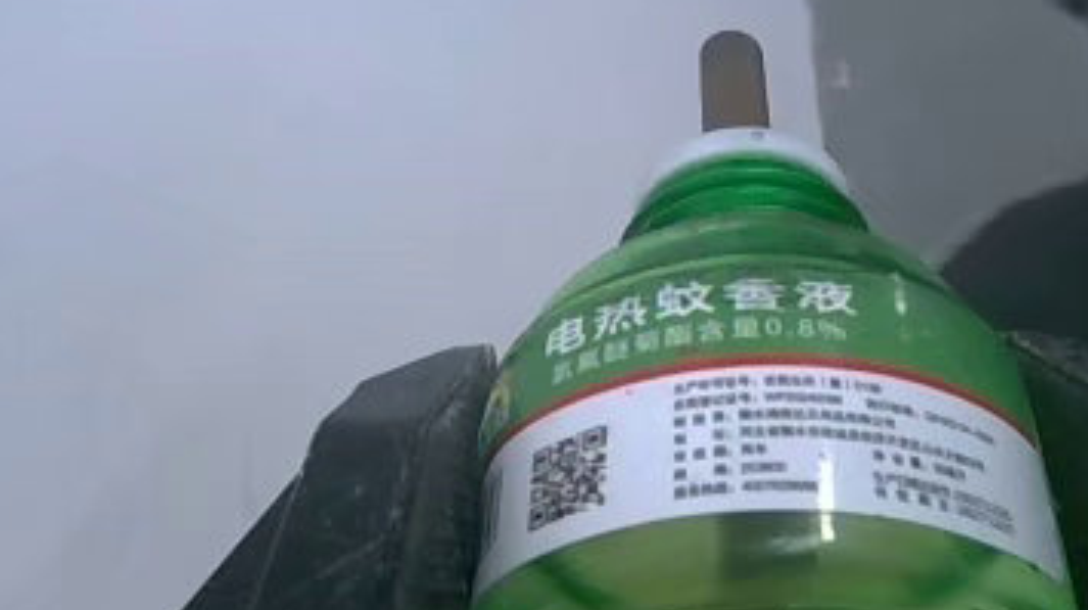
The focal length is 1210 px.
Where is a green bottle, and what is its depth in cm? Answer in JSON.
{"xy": [767, 593], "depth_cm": 6.7}
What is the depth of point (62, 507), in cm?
22.9
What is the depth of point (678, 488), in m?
0.067
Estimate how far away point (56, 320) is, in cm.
23.0
